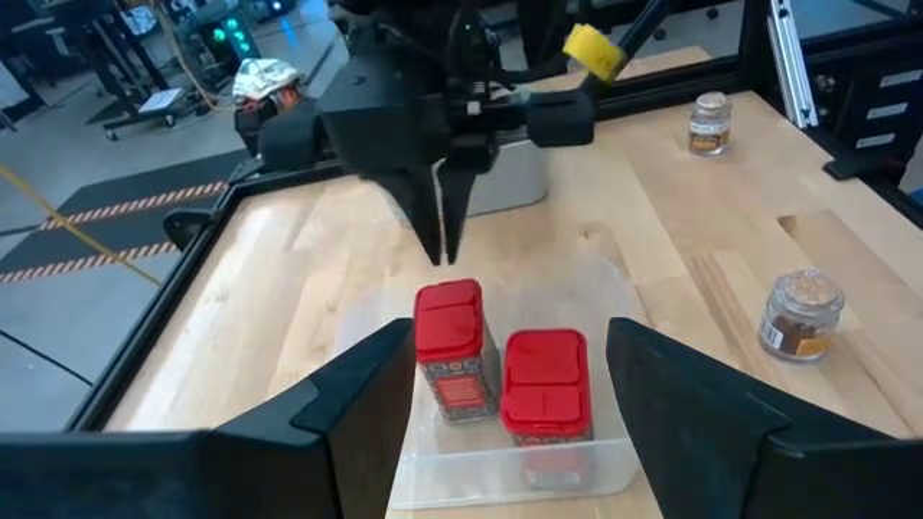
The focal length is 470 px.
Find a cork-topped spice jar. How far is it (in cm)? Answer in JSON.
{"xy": [805, 302], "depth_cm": 29.4}
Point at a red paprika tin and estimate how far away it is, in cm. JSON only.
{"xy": [456, 348], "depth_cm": 28.1}
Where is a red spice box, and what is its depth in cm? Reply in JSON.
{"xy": [545, 411], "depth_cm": 24.4}
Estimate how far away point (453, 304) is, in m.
0.301
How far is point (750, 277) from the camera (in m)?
0.384
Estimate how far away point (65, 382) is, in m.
1.790
